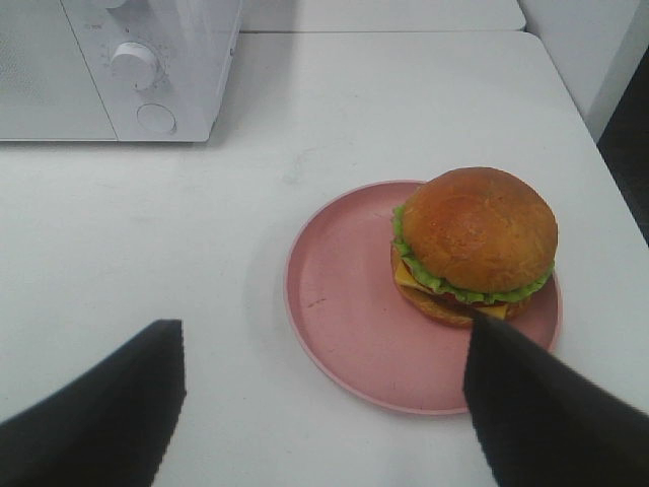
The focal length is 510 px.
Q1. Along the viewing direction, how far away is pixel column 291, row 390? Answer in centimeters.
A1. It's roughly 36.2 centimeters from the lens.

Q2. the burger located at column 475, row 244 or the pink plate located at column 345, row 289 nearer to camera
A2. The burger is the nearer one.

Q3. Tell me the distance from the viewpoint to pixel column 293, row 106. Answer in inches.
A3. Approximately 23.1 inches.

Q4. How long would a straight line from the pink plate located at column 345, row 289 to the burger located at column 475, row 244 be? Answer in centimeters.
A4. Close to 12.1 centimeters.

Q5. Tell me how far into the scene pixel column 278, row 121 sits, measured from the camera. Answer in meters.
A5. 0.569 meters, roughly.

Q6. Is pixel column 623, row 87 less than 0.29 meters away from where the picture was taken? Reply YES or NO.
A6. NO

